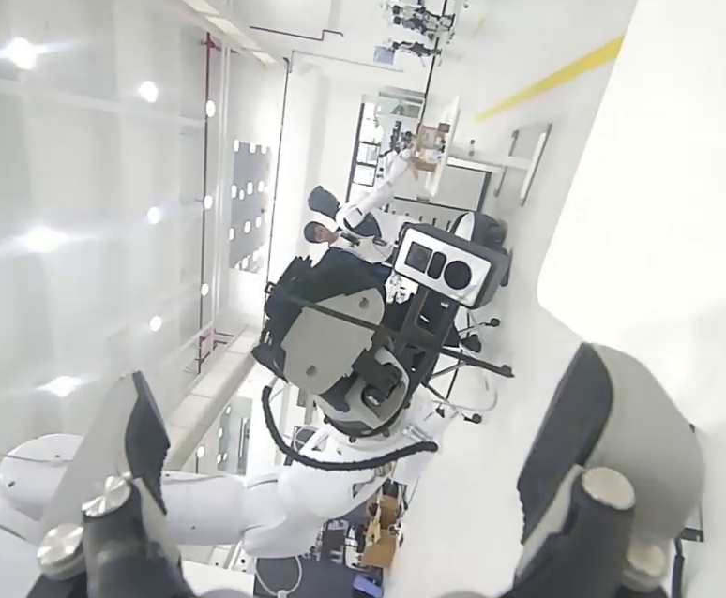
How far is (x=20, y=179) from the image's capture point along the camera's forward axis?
453.5 cm

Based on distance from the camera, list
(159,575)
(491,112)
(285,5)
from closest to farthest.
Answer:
(159,575) < (491,112) < (285,5)

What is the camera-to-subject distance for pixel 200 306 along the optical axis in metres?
7.758

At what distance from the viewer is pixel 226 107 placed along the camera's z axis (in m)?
7.758

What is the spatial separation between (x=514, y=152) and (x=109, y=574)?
357.6 cm

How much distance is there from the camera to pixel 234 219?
8029 mm

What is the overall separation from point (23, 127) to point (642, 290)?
596.9 cm

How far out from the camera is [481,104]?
15.225 feet

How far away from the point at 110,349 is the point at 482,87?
580.6 centimetres

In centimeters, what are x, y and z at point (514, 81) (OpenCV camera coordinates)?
(121.9, -173.8, 364.5)

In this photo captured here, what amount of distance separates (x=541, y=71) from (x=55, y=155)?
5.113m

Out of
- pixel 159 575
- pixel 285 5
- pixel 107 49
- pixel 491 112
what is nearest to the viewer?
pixel 159 575

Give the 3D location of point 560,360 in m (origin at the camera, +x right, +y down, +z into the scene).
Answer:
(0.895, 0.294, 1.912)

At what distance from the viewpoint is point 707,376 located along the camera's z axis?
0.312 meters

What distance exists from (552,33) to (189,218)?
611.3 centimetres

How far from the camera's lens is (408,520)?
13.171 feet

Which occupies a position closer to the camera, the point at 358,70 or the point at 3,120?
the point at 3,120

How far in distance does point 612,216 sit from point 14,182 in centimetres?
573.6

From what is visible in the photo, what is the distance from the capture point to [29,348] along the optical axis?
466.6 centimetres

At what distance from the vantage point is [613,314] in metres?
0.441

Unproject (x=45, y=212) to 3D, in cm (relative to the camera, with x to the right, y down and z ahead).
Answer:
(-368.0, -96.9, 482.4)
